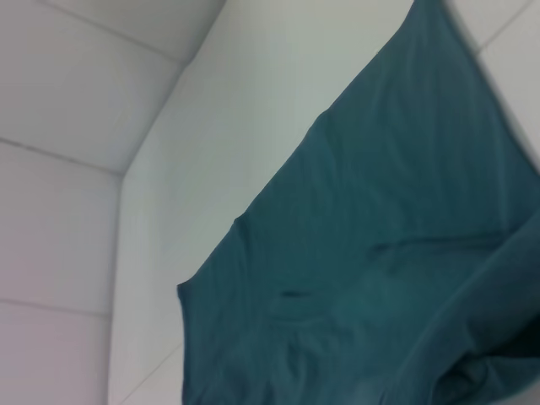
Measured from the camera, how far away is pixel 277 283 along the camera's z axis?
21.42 inches

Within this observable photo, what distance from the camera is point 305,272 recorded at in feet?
1.66

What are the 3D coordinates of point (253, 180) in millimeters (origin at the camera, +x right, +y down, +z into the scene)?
(-28, -31, 661)

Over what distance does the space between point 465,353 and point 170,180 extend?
745mm

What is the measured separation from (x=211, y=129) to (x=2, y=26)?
456 millimetres

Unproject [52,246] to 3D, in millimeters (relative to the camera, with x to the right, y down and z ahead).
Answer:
(-476, 90, 1104)

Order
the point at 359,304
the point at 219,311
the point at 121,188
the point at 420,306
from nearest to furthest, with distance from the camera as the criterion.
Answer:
the point at 420,306
the point at 359,304
the point at 219,311
the point at 121,188

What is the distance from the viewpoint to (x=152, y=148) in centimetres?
113.8

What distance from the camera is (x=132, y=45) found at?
1.01m

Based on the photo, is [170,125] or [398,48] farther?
[170,125]

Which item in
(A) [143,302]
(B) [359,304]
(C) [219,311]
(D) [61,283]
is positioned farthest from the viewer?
(D) [61,283]

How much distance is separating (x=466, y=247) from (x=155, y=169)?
0.83 m

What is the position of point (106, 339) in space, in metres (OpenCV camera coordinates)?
(-0.347, 0.279, 1.063)

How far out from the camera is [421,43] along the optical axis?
1.443ft

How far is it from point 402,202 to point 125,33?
2.516 feet

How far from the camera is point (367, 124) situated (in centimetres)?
47.7

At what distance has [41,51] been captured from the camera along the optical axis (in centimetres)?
99.6

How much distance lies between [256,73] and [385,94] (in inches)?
12.30

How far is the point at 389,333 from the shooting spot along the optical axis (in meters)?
0.39

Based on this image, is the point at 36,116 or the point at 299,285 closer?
the point at 299,285

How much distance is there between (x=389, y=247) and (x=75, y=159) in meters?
1.01

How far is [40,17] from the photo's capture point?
941mm
